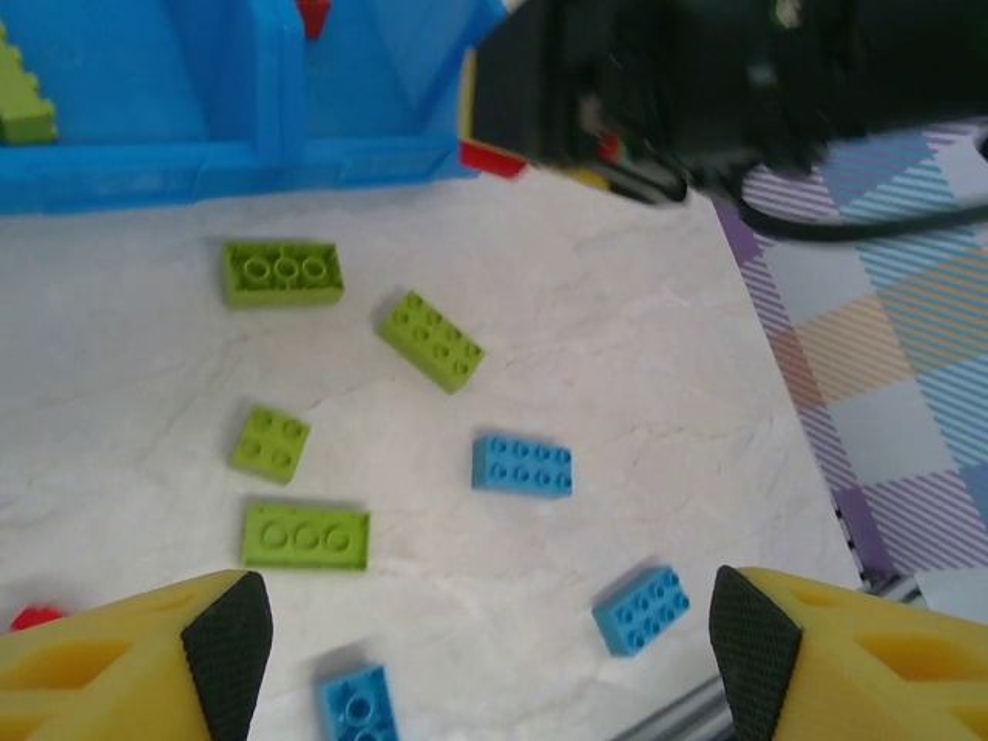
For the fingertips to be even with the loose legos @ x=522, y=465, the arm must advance 25 cm.
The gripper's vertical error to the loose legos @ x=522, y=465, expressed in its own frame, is 15 cm down.
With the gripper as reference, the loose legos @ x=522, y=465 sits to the right.
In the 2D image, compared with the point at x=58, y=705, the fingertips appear higher.
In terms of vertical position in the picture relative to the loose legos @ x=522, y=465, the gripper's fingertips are further down.
